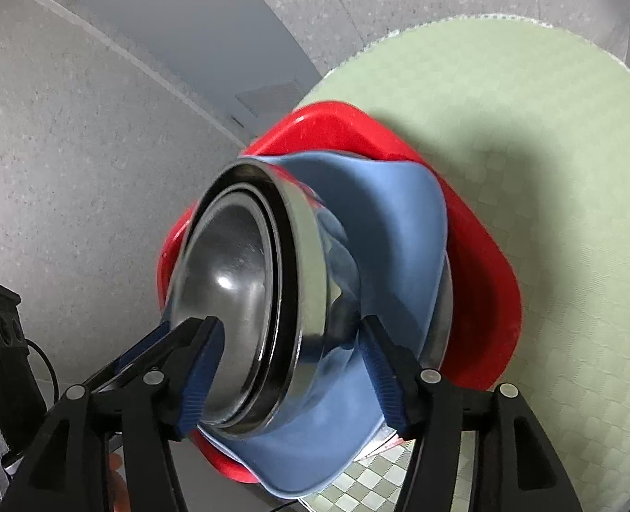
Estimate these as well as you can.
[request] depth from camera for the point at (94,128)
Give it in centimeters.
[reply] Approx. 125.8 cm
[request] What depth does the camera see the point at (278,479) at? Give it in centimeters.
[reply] Approx. 12.0 cm
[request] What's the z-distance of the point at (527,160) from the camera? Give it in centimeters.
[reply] Approx. 19.3 cm
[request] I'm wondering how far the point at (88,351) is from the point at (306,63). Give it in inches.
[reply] Approx. 89.2 in
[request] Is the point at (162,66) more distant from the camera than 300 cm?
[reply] No
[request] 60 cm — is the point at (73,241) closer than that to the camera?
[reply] No
